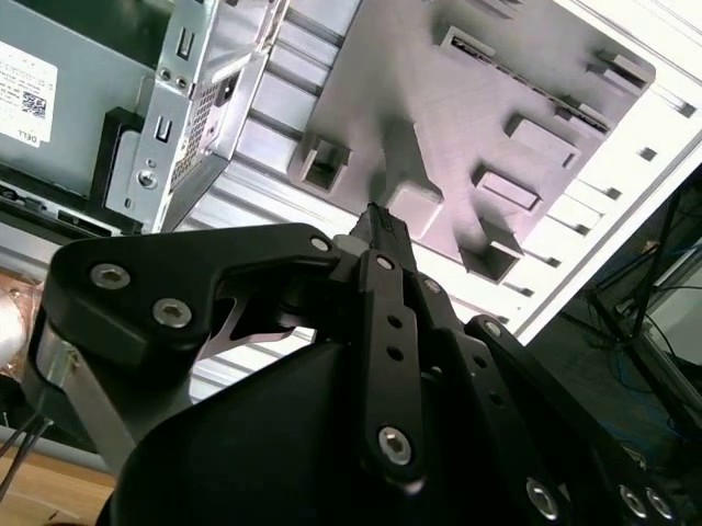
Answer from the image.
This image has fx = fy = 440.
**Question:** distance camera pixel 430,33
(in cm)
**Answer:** 30.9 centimetres

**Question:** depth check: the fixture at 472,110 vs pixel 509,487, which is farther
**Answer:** The fixture at 472,110

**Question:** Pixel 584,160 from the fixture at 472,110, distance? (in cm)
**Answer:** 10.5 centimetres

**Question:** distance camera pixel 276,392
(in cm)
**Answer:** 7.4 centimetres

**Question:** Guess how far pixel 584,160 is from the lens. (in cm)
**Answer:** 35.3 centimetres

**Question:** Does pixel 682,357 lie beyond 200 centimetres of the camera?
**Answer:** No

